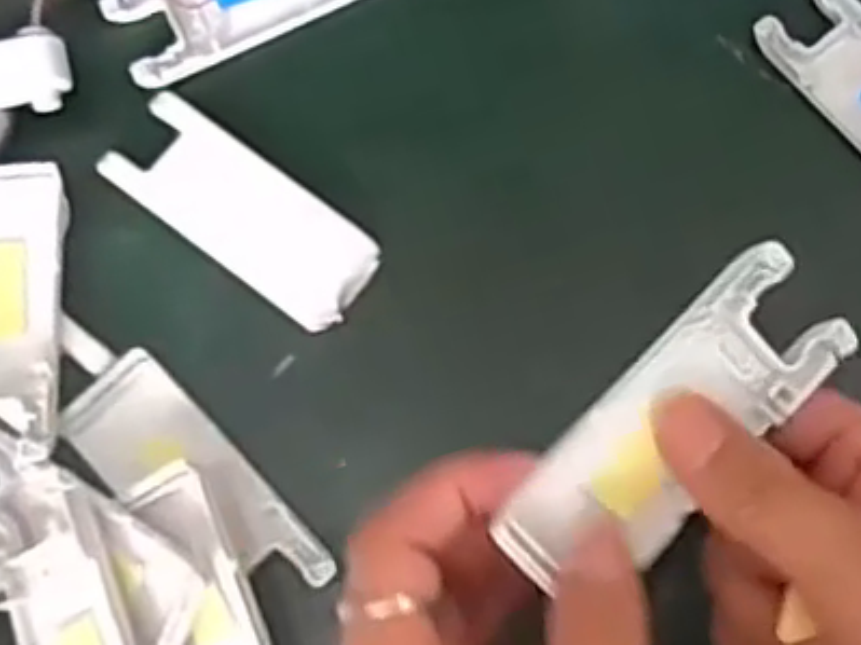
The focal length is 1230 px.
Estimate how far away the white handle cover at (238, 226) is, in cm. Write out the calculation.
Opposite edges: (111, 151), (340, 321)
Actual size ≈ 10.1 cm
Size in the image = sqrt((340 - 111)^2 + (321 - 151)^2) = 285 px
Distance from the camera = focal length * actual size / size in the image = 1230 * 10.1 / 285 = 43.6 cm
